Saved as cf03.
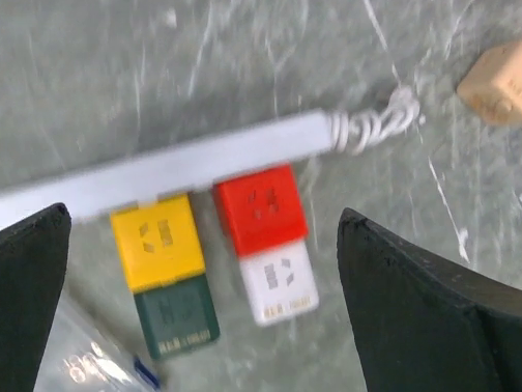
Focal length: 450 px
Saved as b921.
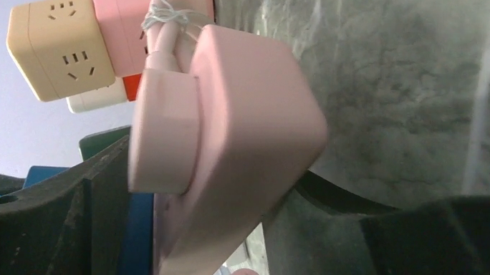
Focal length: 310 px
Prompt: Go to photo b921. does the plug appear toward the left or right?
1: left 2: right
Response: 1

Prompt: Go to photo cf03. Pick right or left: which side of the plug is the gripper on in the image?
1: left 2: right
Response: 1

